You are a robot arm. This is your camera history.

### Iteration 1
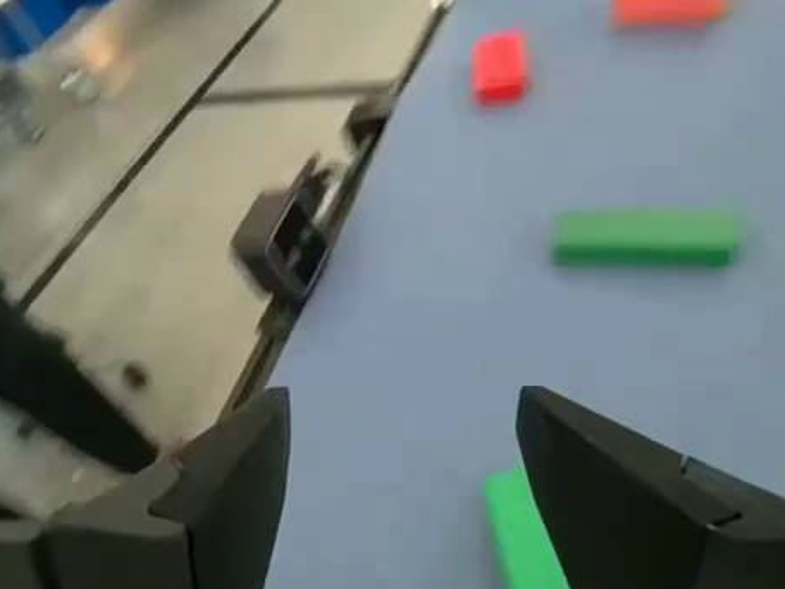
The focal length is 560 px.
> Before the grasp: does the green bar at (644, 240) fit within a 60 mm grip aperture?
yes
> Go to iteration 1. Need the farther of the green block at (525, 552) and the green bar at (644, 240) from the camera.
green bar

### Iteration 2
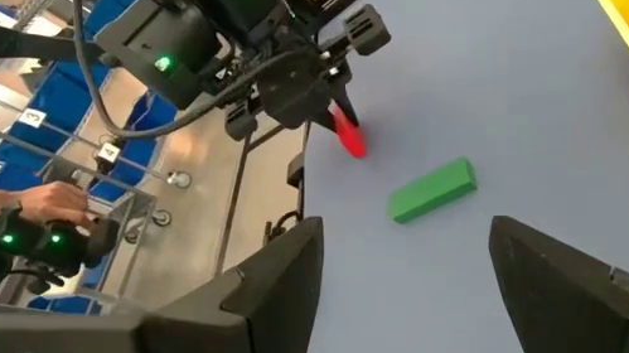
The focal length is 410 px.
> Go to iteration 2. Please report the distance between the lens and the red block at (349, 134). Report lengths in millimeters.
429
